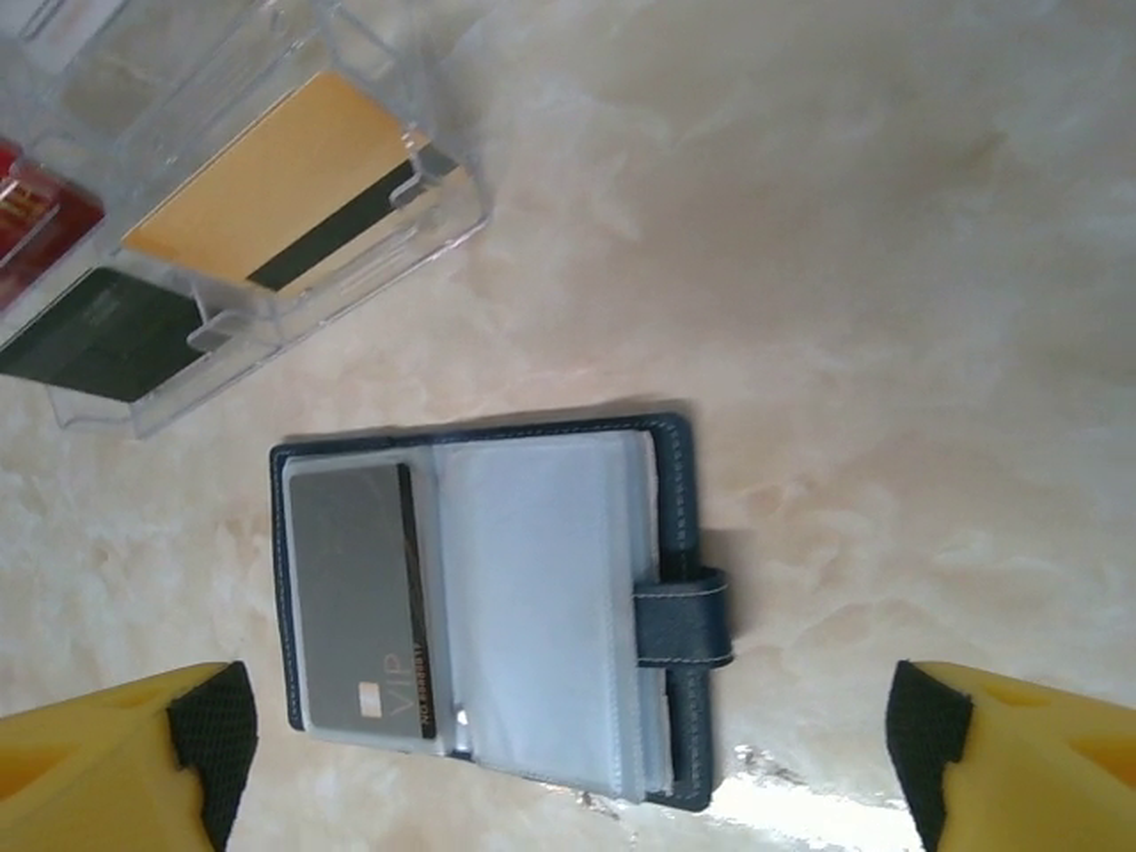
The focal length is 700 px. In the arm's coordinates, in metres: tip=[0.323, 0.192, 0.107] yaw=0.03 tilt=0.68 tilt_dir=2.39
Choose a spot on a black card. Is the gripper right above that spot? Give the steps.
Black card: pixel (109, 341)
Going straight down, the gripper lands at: (758, 573)
Error right in the picture ≈ -0.220 m
Error up in the picture ≈ 0.070 m
Picture right, in the arm's axes = (cos(yaw), sin(yaw)) = (cos(0.03), sin(0.03)) = (1.000, 0.030)
Picture up, in the arm's axes = (-sin(yaw), cos(yaw)) = (-0.030, 1.000)
Move = error right × picture right + error up × picture up = -0.220 × (1.000, 0.030) + 0.070 × (-0.030, 1.000) = (-0.222, 0.063) m
Goal = tip + move = (0.323, 0.192) + (-0.222, 0.063) = (0.101, 0.255) m
Distance to move = √((-0.222)² + 0.063²) = 0.231 m
Lined up (within 0.02 m)? 0.231 ≥ 0.02, so no
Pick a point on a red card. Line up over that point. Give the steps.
Red card: pixel (48, 213)
Going straight down, the gripper lands at: (758, 573)
Error right in the picture ≈ -0.210 m
Error up in the picture ≈ 0.108 m
Picture right, in the arm's axes = (cos(yaw), sin(yaw)) = (cos(0.03), sin(0.03)) = (1.000, 0.030)
Picture up, in the arm's axes = (-sin(yaw), cos(yaw)) = (-0.030, 1.000)
Move = error right × picture right + error up × picture up = -0.210 × (1.000, 0.030) + 0.108 × (-0.030, 1.000) = (-0.213, 0.102) m
Goal = tip + move = (0.323, 0.192) + (-0.213, 0.102) = (0.110, 0.294) m
Distance to move = √((-0.213)² + 0.102²) = 0.236 m
Lined up already (within 0.02 m)? 0.236 ≥ 0.02, so no
